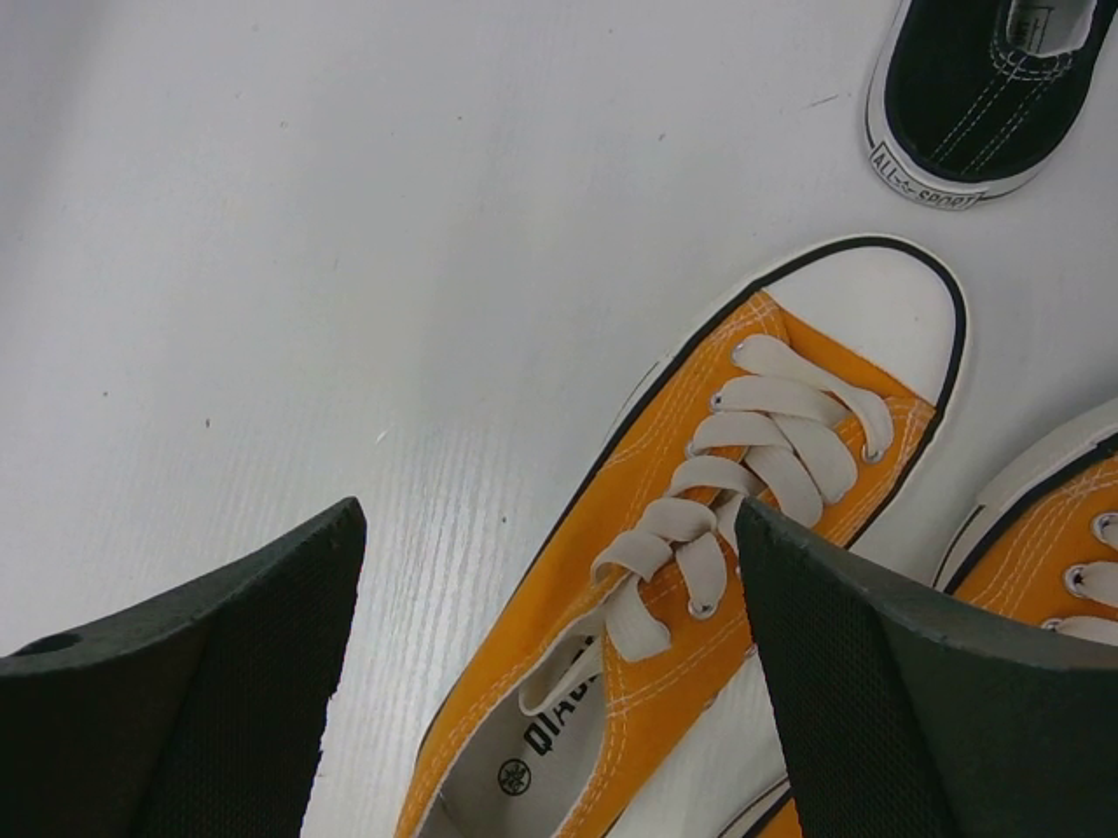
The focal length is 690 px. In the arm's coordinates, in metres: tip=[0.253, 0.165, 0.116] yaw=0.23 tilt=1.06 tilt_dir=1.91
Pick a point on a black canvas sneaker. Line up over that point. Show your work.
Black canvas sneaker: at (980, 82)
Where the gripper would land: (588, 525)
Gap right in the picture ≈ 0.115 m
Gap up in the picture ≈ 0.118 m
Picture right, in the arm's axes = (cos(yaw), sin(yaw)) = (cos(0.23), sin(0.23)) = (0.974, 0.228)
Picture up, in the arm's axes = (-sin(yaw), cos(yaw)) = (-0.228, 0.974)
Move = gap right · picture right + gap up · picture up = 0.115 · (0.974, 0.228) + 0.118 · (-0.228, 0.974) = (0.085, 0.141) m
New position = tip + move = (0.253, 0.165) + (0.085, 0.141) = (0.338, 0.306) m
Distance to move = √(0.085² + 0.141²) = 0.165 m
Lined up already (within 0.02 m)? 0.165 ≥ 0.02, so no
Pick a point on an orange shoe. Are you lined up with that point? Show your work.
Orange shoe: at (806, 400)
Where the gripper would land: (588, 525)
Gap right in the picture ≈ 0.065 m
Gap up in the picture ≈ 0.034 m
Picture right, in the arm's axes = (cos(yaw), sin(yaw)) = (cos(0.23), sin(0.23)) = (0.974, 0.228)
Picture up, in the arm's axes = (-sin(yaw), cos(yaw)) = (-0.228, 0.974)
Move = gap right · picture right + gap up · picture up = 0.065 · (0.974, 0.228) + 0.034 · (-0.228, 0.974) = (0.056, 0.048) m
New position = tip + move = (0.253, 0.165) + (0.056, 0.048) = (0.309, 0.213) m
Distance to move = √(0.056² + 0.048²) = 0.074 m
Lined up (within 0.02 m)? 0.074 ≥ 0.02, so no
